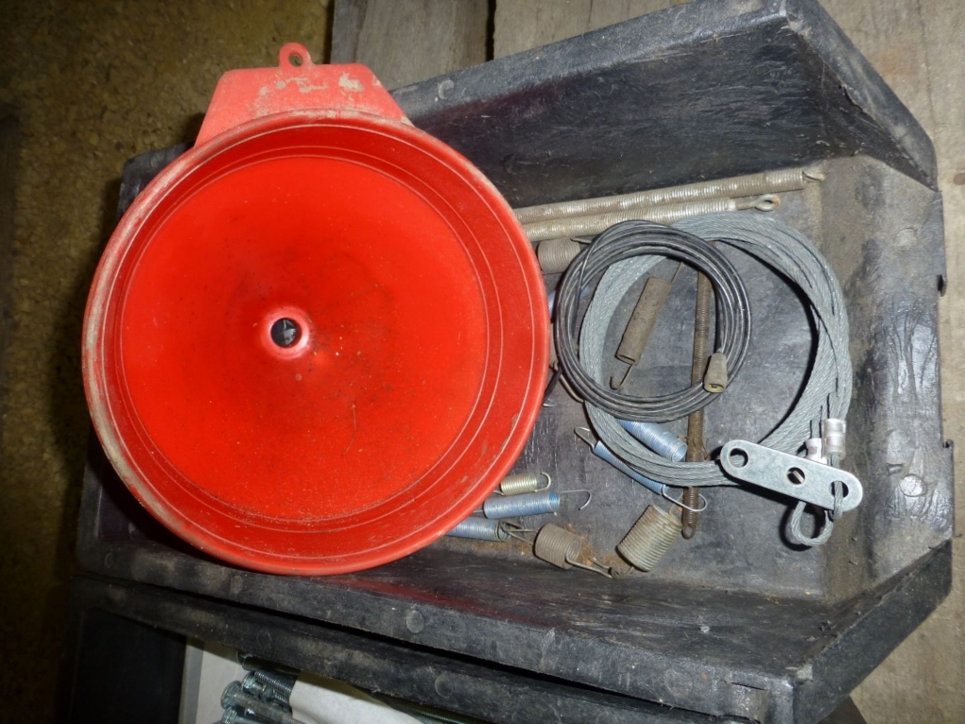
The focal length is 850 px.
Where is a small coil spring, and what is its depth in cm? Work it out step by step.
Pixel: (527, 504)
Opposite edges: (482, 509), (592, 496)
Size in the image = √((592 − 482)² + (509 − 496)²) = 111 px
Physical size ≈ 10.0 cm
Depth = focal length × physical size ÷ size in the image = 850 × 10.0 ÷ 111 = 76.6 cm
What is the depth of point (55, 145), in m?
1.05
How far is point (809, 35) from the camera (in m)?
0.55
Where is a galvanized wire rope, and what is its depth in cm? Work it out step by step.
Pixel: (820, 309)
Opposite edges: (594, 425), (835, 280)
Size in the image = √((835 − 594)² + (425 − 280)²) = 281 px
Physical size ≈ 21.7 cm
Depth = focal length × physical size ÷ size in the image = 850 × 21.7 ÷ 281 = 65.6 cm
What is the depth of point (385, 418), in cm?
70.3
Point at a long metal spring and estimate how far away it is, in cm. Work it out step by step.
Pixel: (669, 194)
Opposite edges: (518, 217), (816, 177)
Size in the image = √((816 − 518)² + (217 − 177)²) = 301 px
Physical size ≈ 25.5 cm
Depth = focal length × physical size ÷ size in the image = 850 × 25.5 ÷ 301 = 72.0 cm
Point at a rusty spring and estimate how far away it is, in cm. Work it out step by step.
Pixel: (564, 549)
Opposite edges: (537, 535), (612, 576)
Size in the image = √((612 − 537)² + (576 − 535)²) = 85 px
Physical size ≈ 7.5 cm
Depth = focal length × physical size ÷ size in the image = 850 × 7.5 ÷ 85 = 75.0 cm
